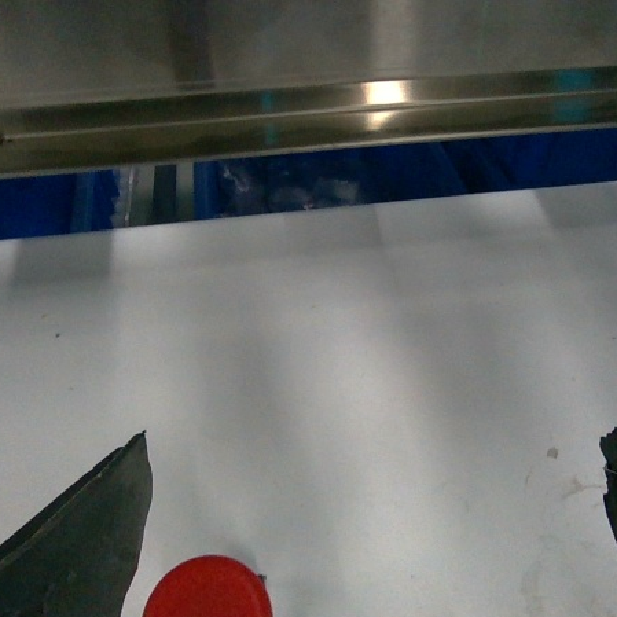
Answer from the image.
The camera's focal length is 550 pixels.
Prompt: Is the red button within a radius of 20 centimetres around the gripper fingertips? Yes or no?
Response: Yes.

